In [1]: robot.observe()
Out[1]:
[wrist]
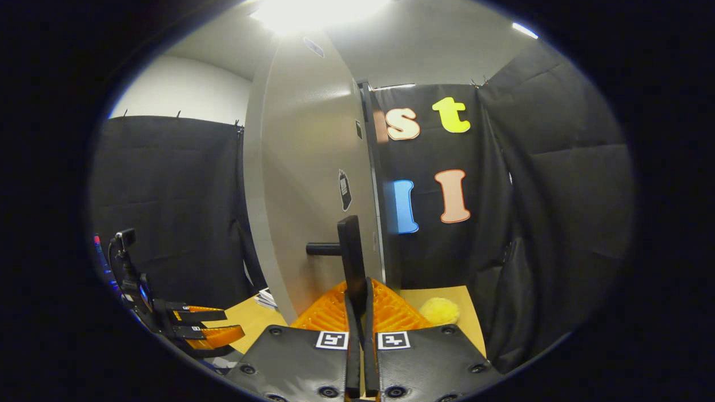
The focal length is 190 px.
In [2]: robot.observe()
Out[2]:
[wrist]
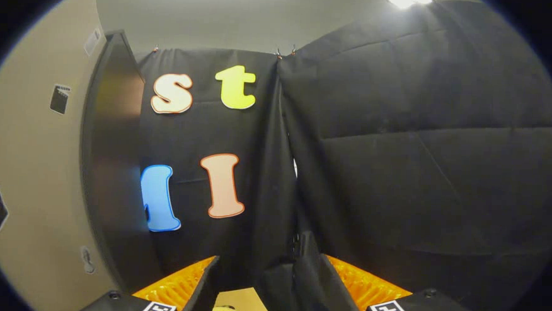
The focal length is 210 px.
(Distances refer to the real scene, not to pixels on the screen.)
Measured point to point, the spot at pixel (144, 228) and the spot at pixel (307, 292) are 0.77 m apart.
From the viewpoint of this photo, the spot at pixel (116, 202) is 0.30 m away.
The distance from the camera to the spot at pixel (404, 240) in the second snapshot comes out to 0.46 m.
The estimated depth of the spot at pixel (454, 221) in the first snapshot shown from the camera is 0.81 m.
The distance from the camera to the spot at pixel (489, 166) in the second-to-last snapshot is 0.76 m.
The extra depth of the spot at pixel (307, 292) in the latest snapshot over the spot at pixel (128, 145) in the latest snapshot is 0.32 m.
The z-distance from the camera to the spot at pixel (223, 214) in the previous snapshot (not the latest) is 1.03 m.
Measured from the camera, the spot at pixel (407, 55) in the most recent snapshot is 0.47 m away.
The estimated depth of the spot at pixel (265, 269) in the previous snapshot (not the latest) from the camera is 0.09 m.
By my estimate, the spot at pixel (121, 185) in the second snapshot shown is 0.35 m from the camera.
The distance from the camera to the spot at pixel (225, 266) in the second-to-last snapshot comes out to 0.94 m.
